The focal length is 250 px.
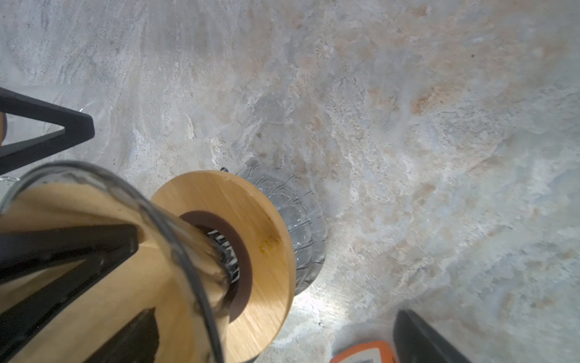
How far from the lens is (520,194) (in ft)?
0.59

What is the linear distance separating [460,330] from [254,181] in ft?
0.65

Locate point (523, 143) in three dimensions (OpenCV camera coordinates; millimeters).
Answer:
(156, -24, 178)

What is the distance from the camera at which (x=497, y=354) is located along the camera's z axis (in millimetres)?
192

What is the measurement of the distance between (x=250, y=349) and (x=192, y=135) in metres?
0.20

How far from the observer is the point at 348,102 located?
8.31 inches

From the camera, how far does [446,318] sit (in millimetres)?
201

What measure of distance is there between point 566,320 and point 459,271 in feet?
0.21

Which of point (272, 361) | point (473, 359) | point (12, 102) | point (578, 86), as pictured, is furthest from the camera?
point (272, 361)

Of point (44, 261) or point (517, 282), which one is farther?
point (517, 282)

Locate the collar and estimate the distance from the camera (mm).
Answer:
(247, 207), 126 mm

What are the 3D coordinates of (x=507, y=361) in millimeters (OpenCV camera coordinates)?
(155, 120, 191)

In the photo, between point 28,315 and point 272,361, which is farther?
point 272,361

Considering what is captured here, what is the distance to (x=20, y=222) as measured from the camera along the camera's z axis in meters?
0.08

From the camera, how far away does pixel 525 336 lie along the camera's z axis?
7.34 inches

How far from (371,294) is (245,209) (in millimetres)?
149

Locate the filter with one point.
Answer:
[122,305]

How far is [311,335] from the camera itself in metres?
0.24

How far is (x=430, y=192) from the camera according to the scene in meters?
0.20
